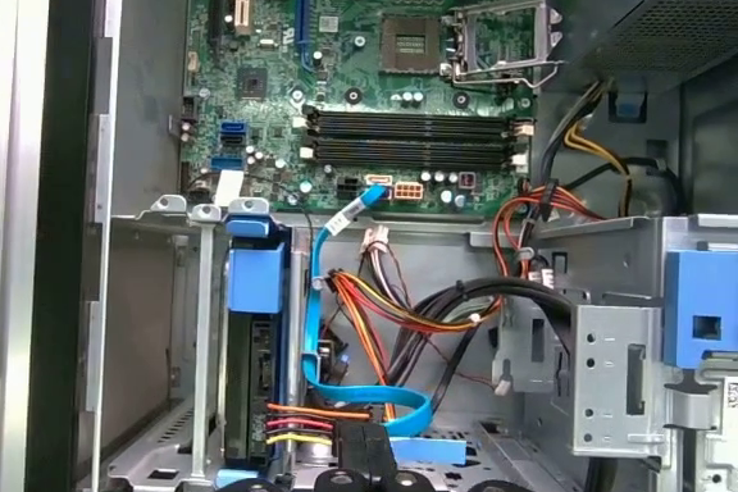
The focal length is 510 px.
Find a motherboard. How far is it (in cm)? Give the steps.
Pixel: (358, 62)
Edges: (186, 62), (540, 78)
Span in pixels = sqrt((540 - 186)^2 + (78 - 62)^2) = 354 px
Actual span: about 24.3 cm
Depth = focal length * actual span / span in pixels = 510 * 24.3 / 354 = 35.0 cm
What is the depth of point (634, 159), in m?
0.357
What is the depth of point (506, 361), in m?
0.307
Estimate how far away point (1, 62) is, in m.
0.383
